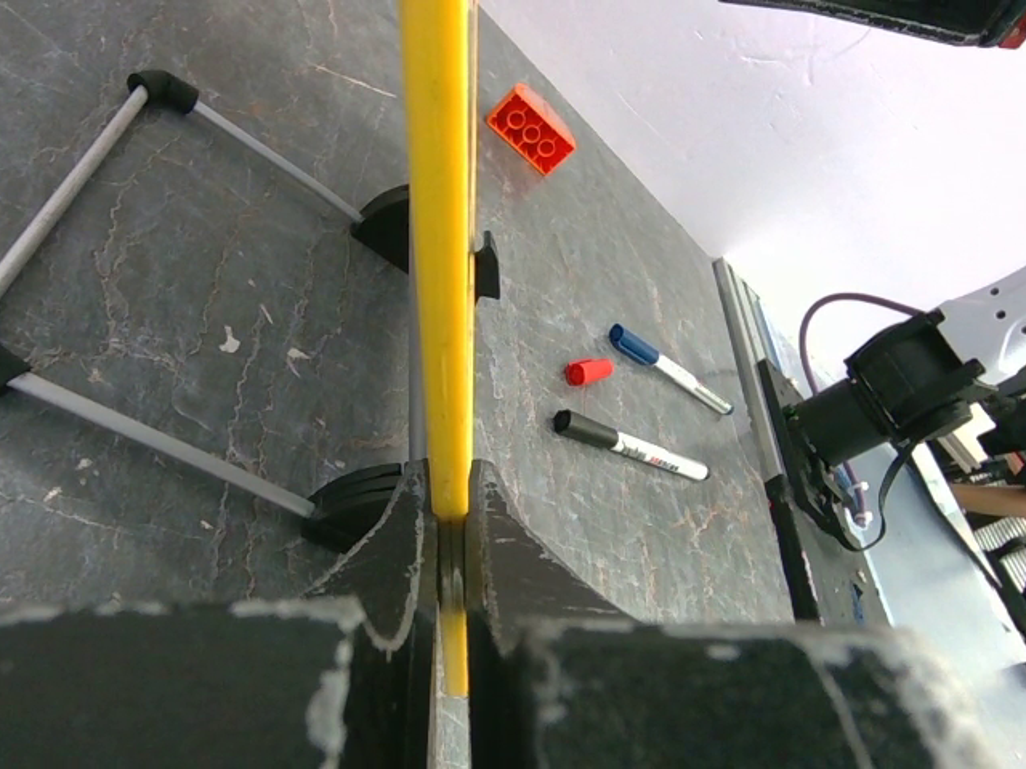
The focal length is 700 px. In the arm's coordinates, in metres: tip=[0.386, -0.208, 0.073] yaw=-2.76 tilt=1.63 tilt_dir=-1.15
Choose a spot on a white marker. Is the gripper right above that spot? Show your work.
White marker: at (574, 425)
Where the gripper would land: (296, 593)
Error right in the picture: about 0.126 m
Error up in the picture: about 0.126 m
Picture right, in the arm's axes = (cos(yaw), sin(yaw)) = (cos(-2.76), sin(-2.76)) = (-0.928, -0.372)
Picture up, in the arm's axes = (-sin(yaw), cos(yaw)) = (0.372, -0.928)
Move = error right * picture right + error up * picture up = 0.126 * (-0.928, -0.372) + 0.126 * (0.372, -0.928) = (-0.070, -0.164) m
Goal = tip + move = (0.386, -0.208) + (-0.070, -0.164) = (0.316, -0.372) m
Length of the move = sqrt((-0.070)^2 + (-0.164)^2) = 0.178 m
Lined up (within 0.02 m)? 0.178 >= 0.02, so no
